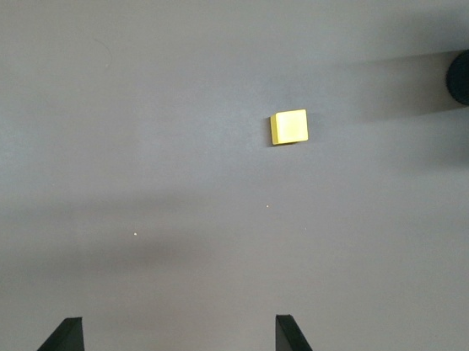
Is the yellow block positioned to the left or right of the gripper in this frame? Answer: Right
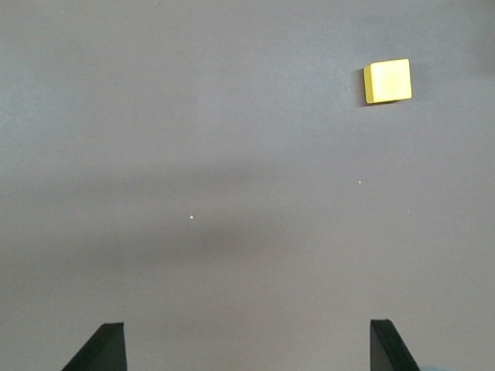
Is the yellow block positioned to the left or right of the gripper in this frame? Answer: Right
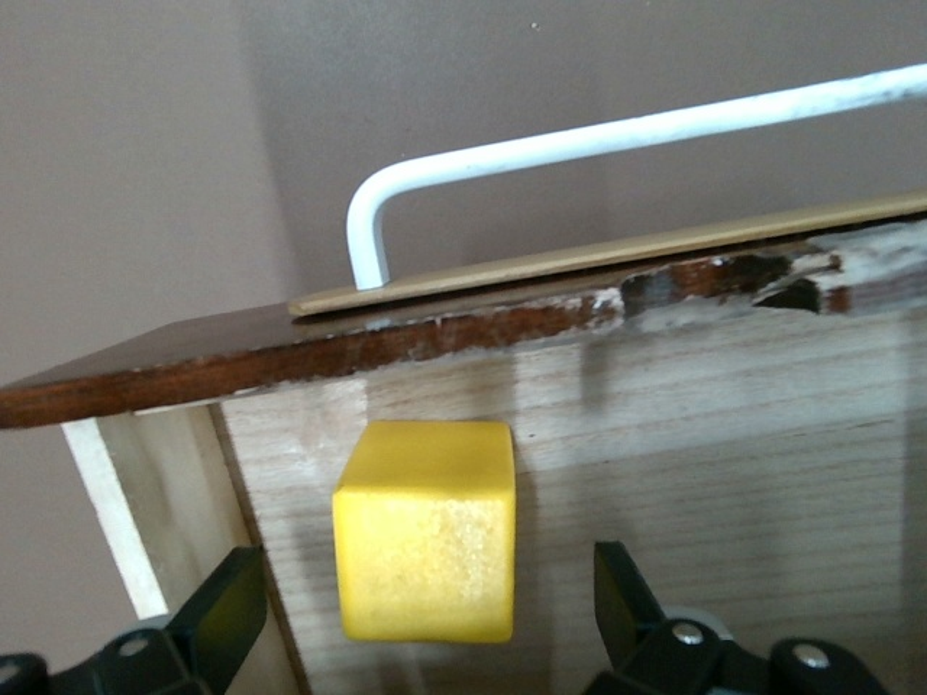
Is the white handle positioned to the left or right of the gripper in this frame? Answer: Right
